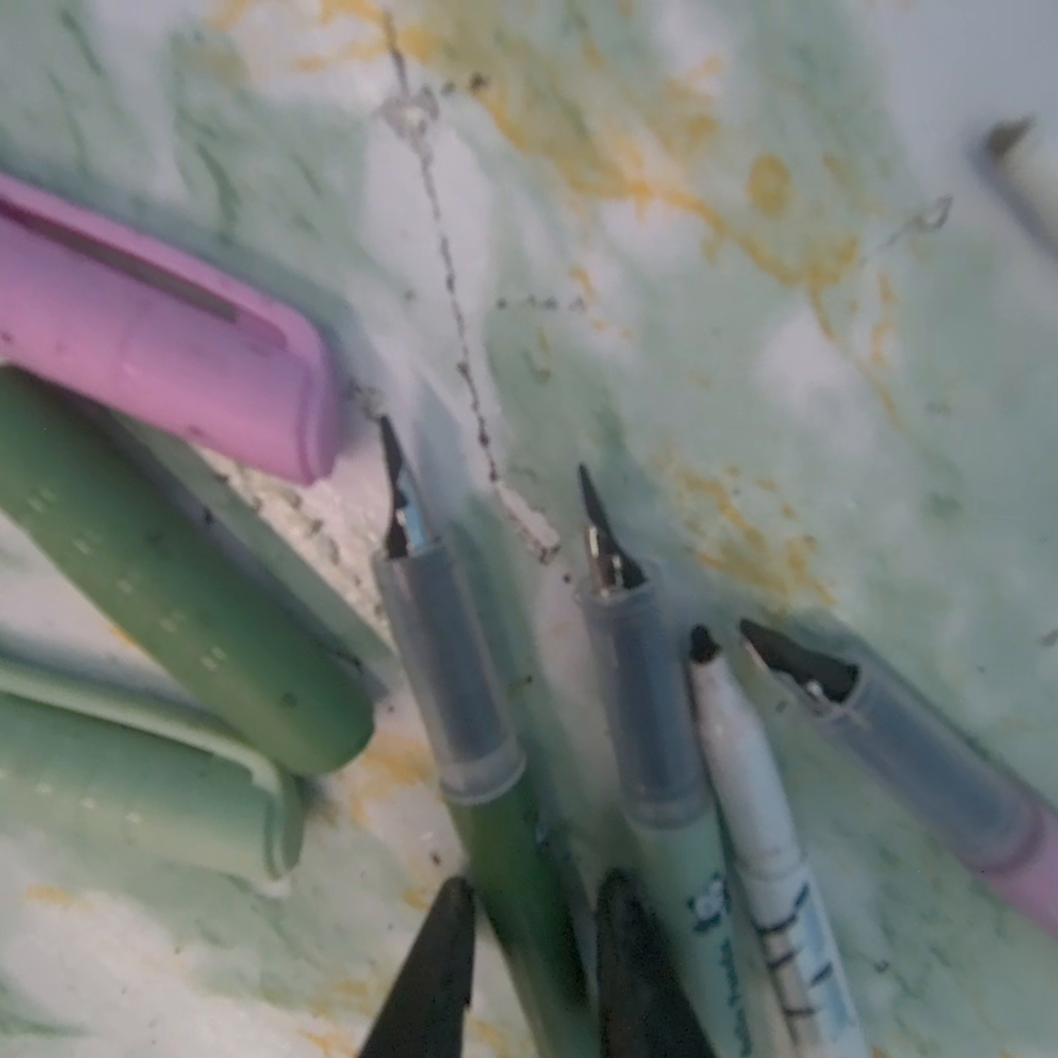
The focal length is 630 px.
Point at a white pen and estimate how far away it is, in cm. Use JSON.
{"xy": [752, 786], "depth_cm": 8.2}
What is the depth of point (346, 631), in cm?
8.6
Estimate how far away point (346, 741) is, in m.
0.080
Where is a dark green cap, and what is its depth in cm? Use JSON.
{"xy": [157, 570], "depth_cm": 7.4}
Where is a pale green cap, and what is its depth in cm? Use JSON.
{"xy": [86, 763], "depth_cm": 8.8}
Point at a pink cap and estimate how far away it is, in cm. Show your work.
Pixel: (49, 293)
Edges: (28, 369), (96, 213)
Apparent size = sqrt((96 - 28)**2 + (369 - 213)**2) = 170 px
Actual size ~ 1.7 cm
Depth = focal length * actual size / apparent size = 630 * 1.7 / 170 = 6.3 cm
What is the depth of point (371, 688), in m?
0.089
